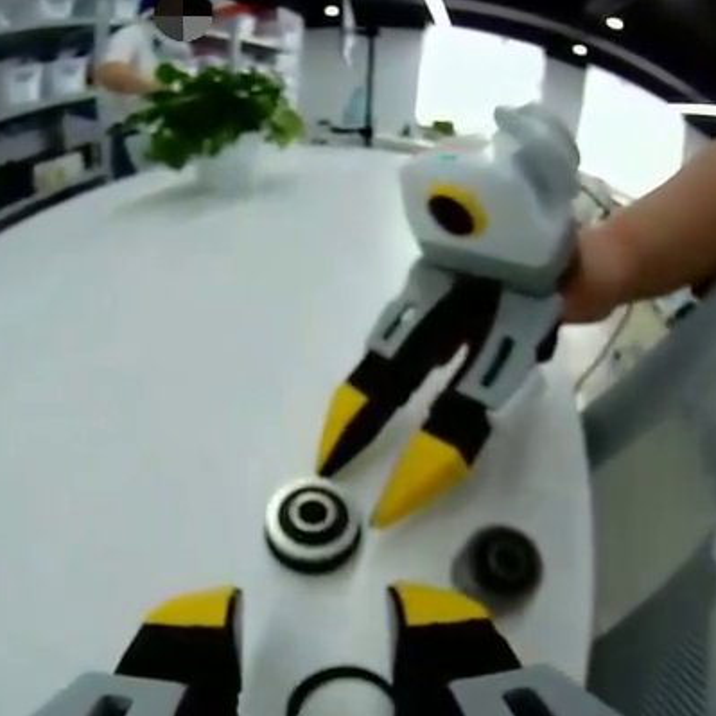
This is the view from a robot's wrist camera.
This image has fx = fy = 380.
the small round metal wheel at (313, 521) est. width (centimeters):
4.1
